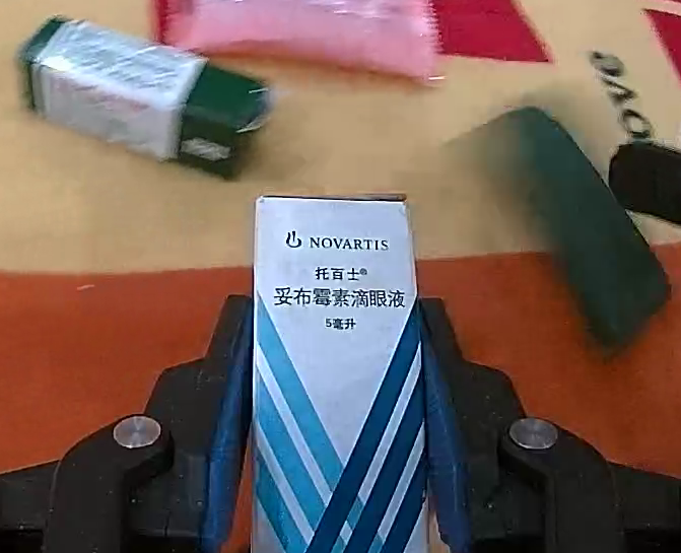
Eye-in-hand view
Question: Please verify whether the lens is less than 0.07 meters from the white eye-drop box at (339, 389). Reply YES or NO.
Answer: NO

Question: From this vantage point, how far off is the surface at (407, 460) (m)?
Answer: 0.095 meters

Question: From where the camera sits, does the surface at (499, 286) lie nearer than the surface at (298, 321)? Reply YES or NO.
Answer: NO

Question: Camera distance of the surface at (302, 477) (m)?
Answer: 0.092 meters

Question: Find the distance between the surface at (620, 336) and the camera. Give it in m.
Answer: 0.189 meters

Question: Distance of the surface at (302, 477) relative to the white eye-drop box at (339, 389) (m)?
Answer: 0.015 meters

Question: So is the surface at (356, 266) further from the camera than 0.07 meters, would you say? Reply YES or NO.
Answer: YES

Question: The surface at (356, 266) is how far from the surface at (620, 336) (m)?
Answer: 0.125 meters

